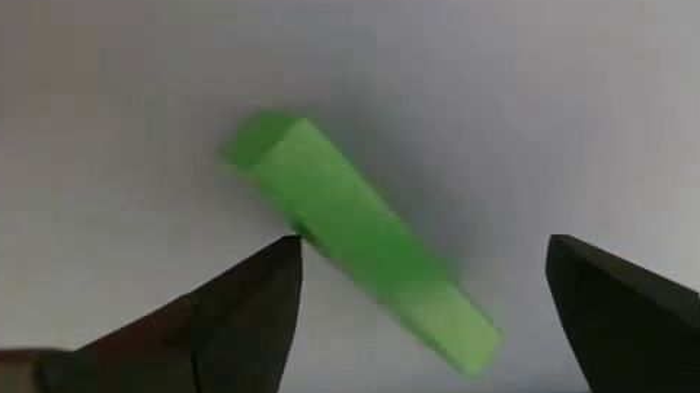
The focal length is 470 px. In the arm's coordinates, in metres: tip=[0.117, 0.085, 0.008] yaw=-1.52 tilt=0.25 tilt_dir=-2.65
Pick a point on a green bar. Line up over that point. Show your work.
Green bar: pixel (354, 242)
Going straight down, the gripper lands at: (423, 252)
Error right in the image ≈ -0.016 m
Error up in the image ≈ 0.013 m
Image right, in the arm's axes = (cos(yaw), sin(yaw)) = (cos(-1.52), sin(-1.52)) = (0.051, -0.999)
Image up, in the arm's axes = (-sin(yaw), cos(yaw)) = (0.999, 0.051)
Move = error right × image right + error up × image up = -0.016 × (0.051, -0.999) + 0.013 × (0.999, 0.051) = (0.012, 0.017) m
Goal = tip + move = (0.117, 0.085) + (0.012, 0.017) = (0.129, 0.102) m
Distance to move = √(0.012² + 0.017²) = 0.021 m
Lined up already (within 0.02 m)? 0.021 ≥ 0.02, so no
